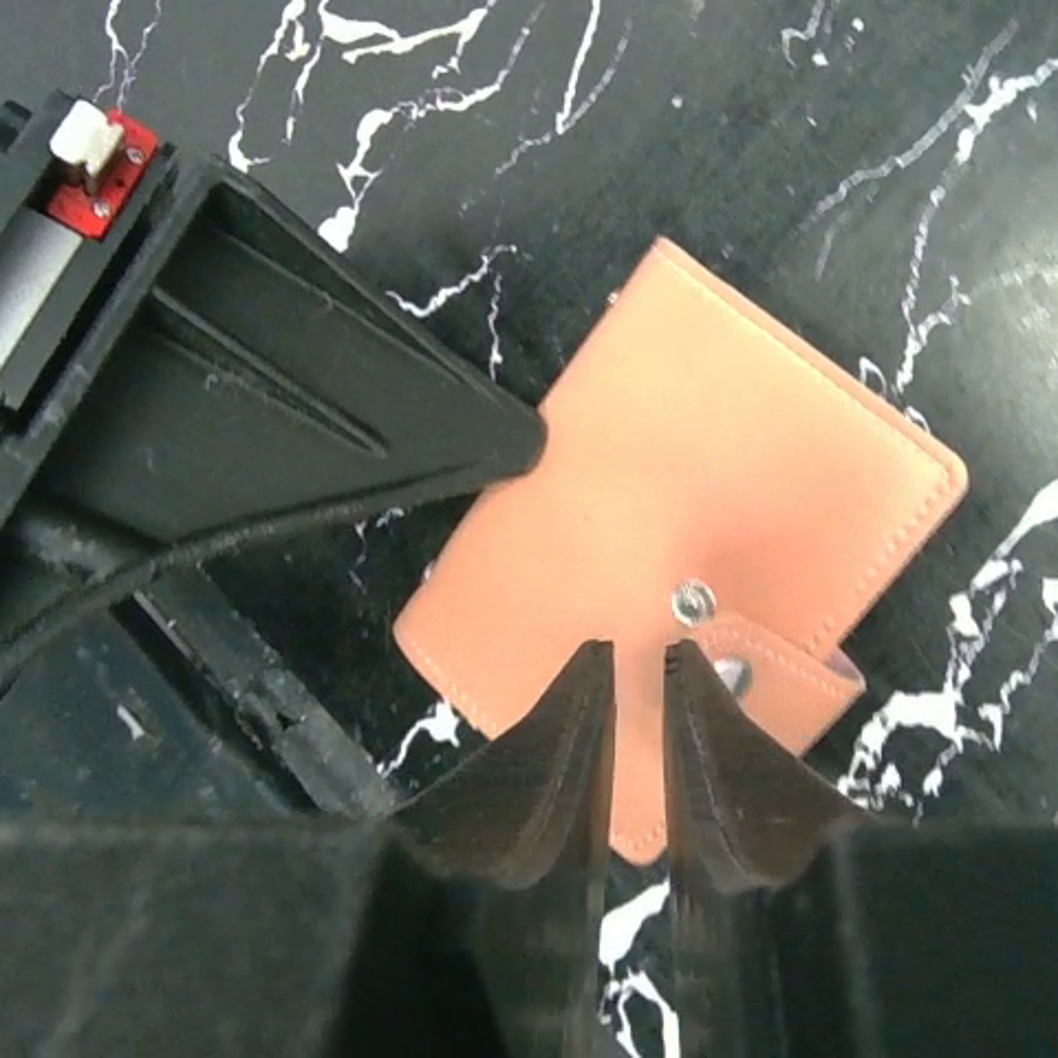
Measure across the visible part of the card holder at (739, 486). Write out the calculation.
Actual size: about 7.7 cm
Edge pixels: (536, 468), (851, 698)
Size in the image = sqrt((851 - 536)^2 + (698 - 468)^2) = 390 px
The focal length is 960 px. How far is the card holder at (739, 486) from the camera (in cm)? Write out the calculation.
Distance from the camera = focal length * actual size / size in the image = 960 * 7.7 / 390 = 19.0 cm
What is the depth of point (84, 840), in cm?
3.4
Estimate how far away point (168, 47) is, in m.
0.235
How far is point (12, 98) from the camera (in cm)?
25.3
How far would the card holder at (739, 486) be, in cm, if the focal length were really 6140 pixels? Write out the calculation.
Distance from the camera = focal length * actual size / size in the image = 6140 * 7.7 / 390 = 121.2 cm
